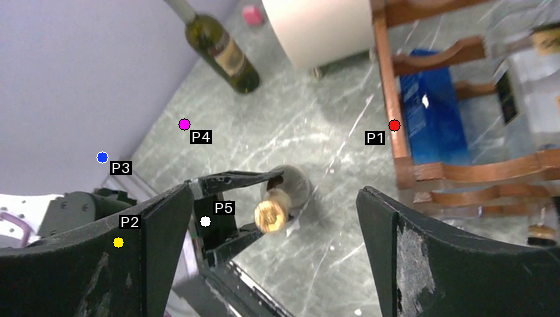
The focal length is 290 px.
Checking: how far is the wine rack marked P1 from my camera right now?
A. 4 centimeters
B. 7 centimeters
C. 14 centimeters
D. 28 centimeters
D
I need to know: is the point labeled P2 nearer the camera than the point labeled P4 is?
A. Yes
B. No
A
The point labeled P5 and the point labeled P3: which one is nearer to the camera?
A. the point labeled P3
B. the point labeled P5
B
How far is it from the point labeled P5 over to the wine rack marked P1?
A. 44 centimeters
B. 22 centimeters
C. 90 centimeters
B
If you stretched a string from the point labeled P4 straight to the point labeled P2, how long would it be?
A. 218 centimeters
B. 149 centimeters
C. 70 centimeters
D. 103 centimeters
C
